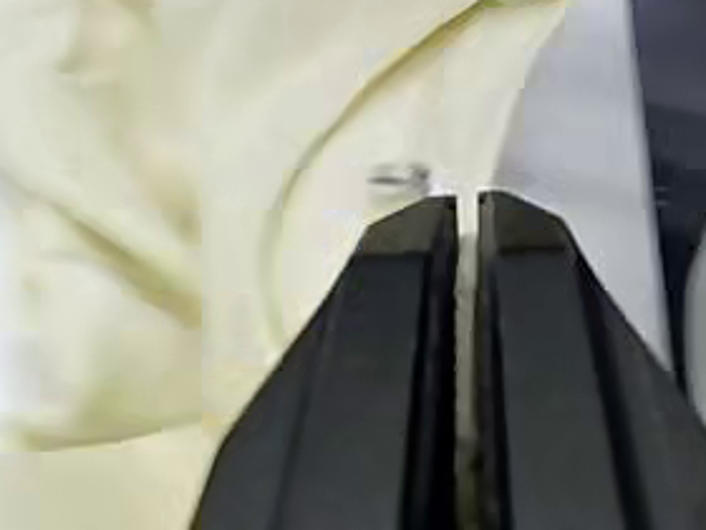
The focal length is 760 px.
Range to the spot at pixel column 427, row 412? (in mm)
~65 mm
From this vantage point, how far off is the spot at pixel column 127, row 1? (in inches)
~10.3 in
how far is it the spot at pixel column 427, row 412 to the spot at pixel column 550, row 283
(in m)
~0.017 m
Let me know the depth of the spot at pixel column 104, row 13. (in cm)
~26.2 cm
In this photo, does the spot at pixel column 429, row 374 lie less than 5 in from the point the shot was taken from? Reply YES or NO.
YES
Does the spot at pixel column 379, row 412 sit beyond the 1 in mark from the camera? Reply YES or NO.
YES
